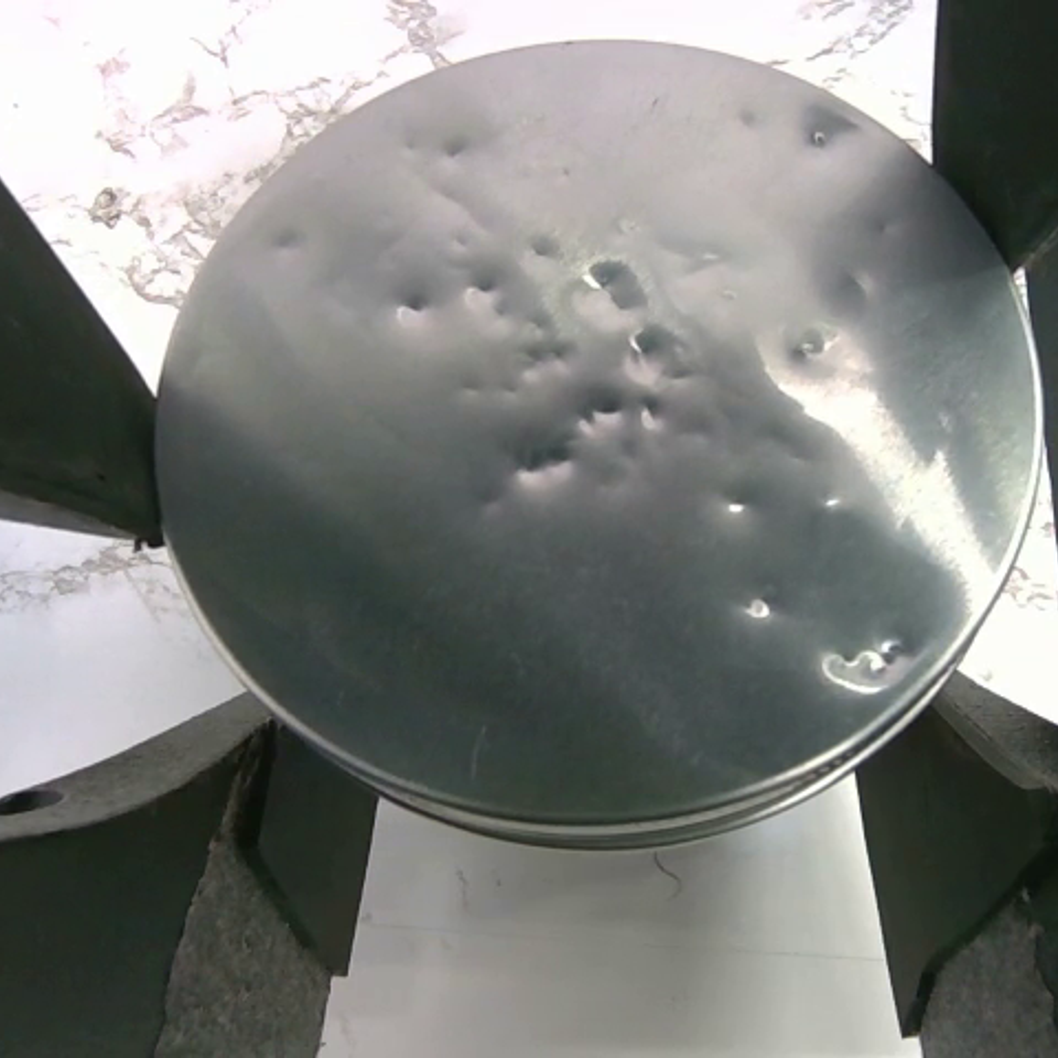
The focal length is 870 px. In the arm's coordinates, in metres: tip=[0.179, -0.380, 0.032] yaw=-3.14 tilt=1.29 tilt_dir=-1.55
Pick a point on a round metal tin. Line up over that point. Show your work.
Round metal tin: pixel (602, 422)
Going straight down, the gripper lands at: (624, 640)
Gap right in the image: about 0.005 m (measured parallel to the ground, though from here the point appears left of the landing spot)
Gap up in the image: about -0.002 m
Image right, in the arm's axes = (cos(yaw), sin(yaw)) = (cos(-3.14), sin(-3.14)) = (-1.000, -0.002)
Image up, in the arm's axes = (-sin(yaw), cos(yaw)) = (0.002, -1.000)
Move = gap right * image right + gap up * image up = 0.005 * (-1.000, -0.002) + (-0.002) * (0.002, -1.000) = (-0.005, 0.002) m
Goal = tip + move = (0.179, -0.380) + (-0.005, 0.002) = (0.174, -0.378) m
Length of the move = sqrt((-0.005)^2 + 0.002^2) = 0.005 m
Already lined up (within 0.02 m)? 0.005 < 0.02, so yes
